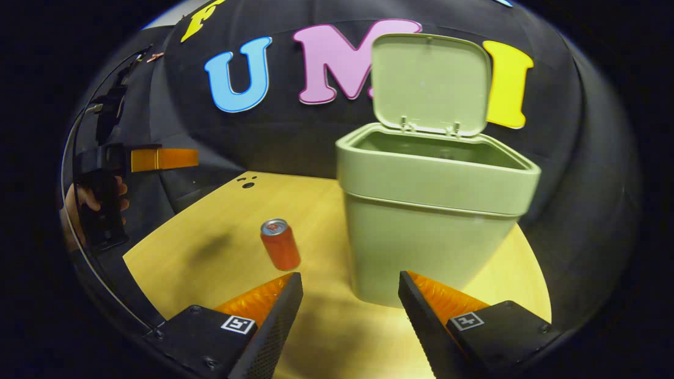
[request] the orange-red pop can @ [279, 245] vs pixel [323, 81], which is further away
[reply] Pixel [323, 81]
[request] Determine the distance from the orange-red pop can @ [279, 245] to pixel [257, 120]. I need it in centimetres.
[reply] 52.7cm
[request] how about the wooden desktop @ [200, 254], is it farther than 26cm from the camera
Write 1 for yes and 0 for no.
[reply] 1
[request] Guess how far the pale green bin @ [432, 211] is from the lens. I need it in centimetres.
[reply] 15.2cm
